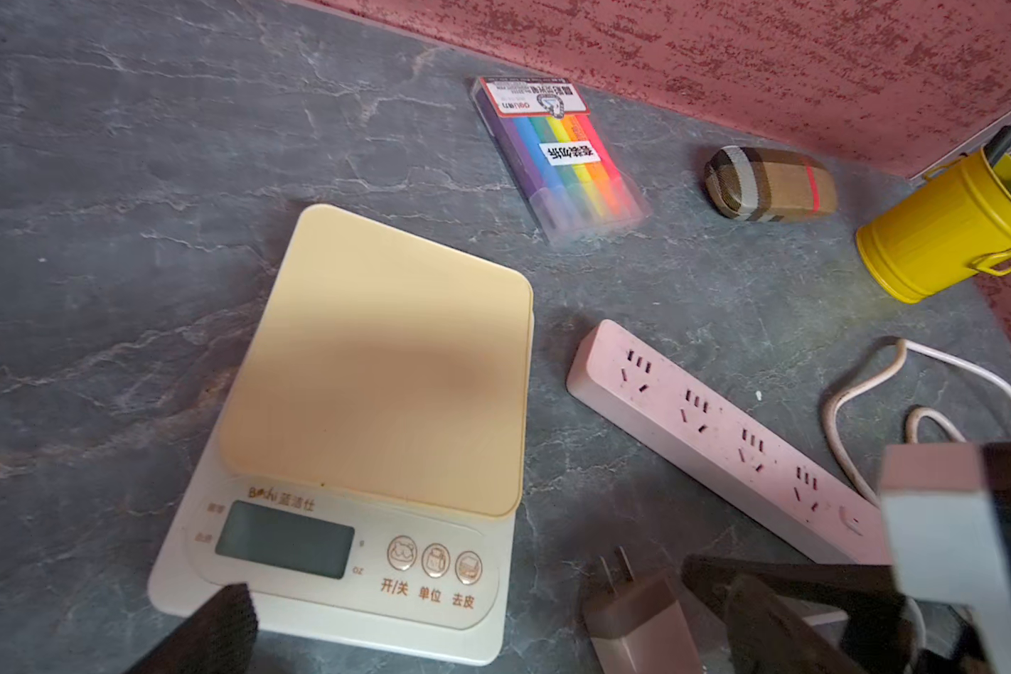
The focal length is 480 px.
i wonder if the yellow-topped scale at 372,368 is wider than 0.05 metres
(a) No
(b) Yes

b

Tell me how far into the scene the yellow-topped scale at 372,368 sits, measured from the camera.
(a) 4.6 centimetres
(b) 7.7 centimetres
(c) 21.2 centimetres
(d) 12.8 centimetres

c

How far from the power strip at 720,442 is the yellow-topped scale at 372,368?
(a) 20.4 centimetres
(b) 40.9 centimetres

a

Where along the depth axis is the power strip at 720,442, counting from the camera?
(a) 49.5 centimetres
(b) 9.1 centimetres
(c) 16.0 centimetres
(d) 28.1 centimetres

d

